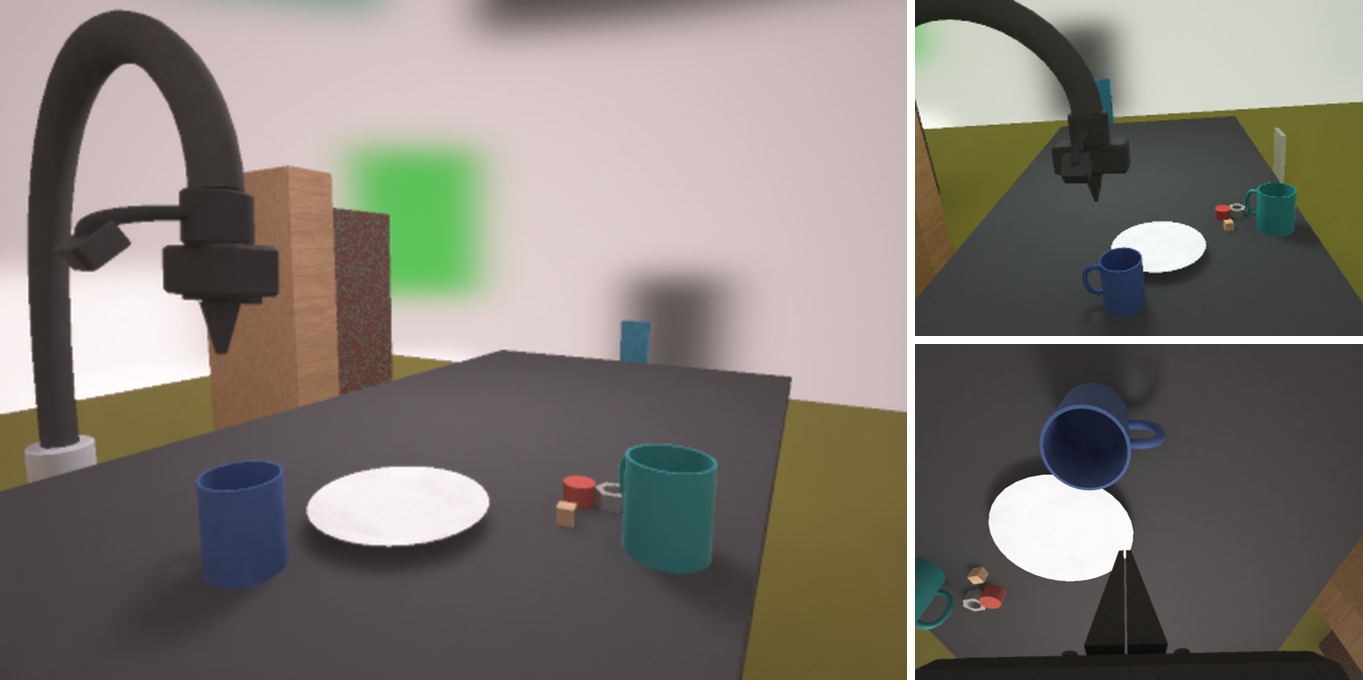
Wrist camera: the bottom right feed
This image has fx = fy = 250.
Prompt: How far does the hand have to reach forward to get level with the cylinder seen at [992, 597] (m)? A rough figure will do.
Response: About 0.17m.

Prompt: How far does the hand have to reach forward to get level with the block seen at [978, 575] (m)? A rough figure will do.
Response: About 0.18m.

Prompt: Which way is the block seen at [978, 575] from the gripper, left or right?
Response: Left.

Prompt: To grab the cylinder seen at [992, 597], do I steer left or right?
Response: Left.

